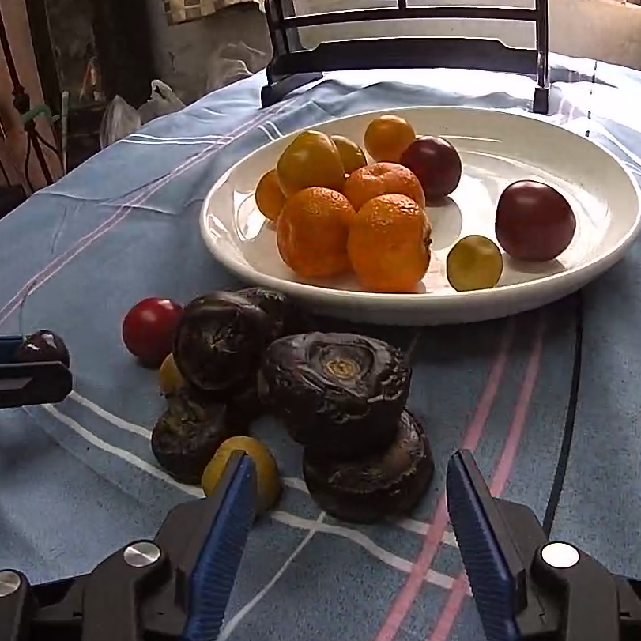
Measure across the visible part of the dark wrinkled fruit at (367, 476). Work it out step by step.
Real span ≈ 4.0 cm
Opposite edges: (312, 499), (430, 451)
Span in the image = sqrt((430 - 312)^2 + (499 - 451)^2) = 127 px
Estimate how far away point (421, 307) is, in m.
0.177
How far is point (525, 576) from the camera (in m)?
0.074
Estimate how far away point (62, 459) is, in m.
0.179
